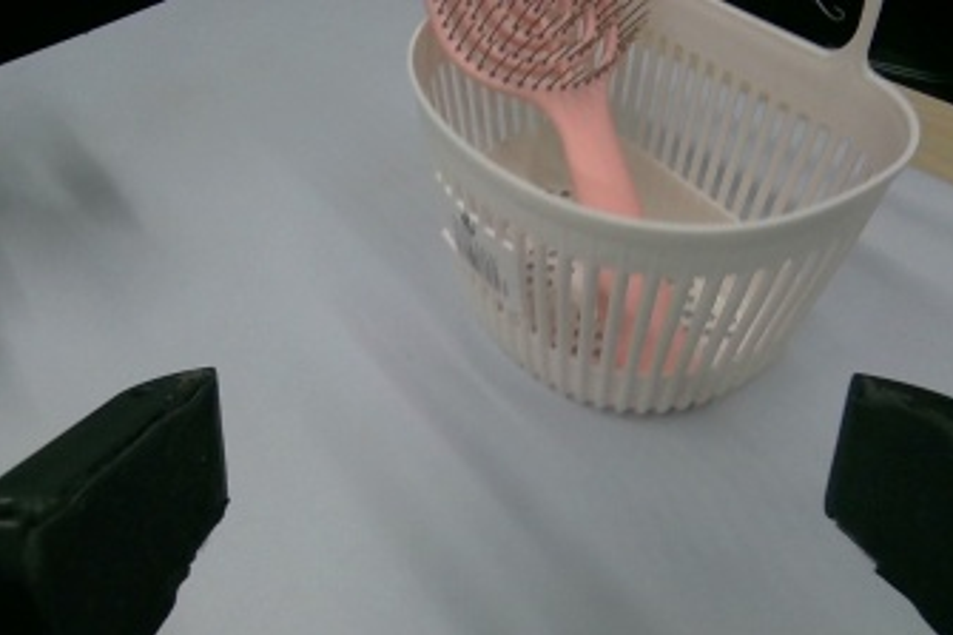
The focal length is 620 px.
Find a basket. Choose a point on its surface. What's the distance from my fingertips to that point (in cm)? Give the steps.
Where the fingertips would meet: at (511, 377), depth ≈ 11.2 cm
Basket: at (766, 132), depth ≈ 23.3 cm
Forward = object depth - fingertip depth = 23.3 - 11.2 = 12.1 cm
Right of the fingertips ≈ 10.6 cm
Down from the fingertips ≈ -8.6 cm
Total distance = sqrt(forward^2 + right^2 + down^2) = sqrt(12.1^2 + 10.6^2 + (-8.6)^2) = 18.2 cm
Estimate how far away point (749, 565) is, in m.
0.196
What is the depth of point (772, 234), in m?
0.157
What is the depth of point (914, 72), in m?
1.443
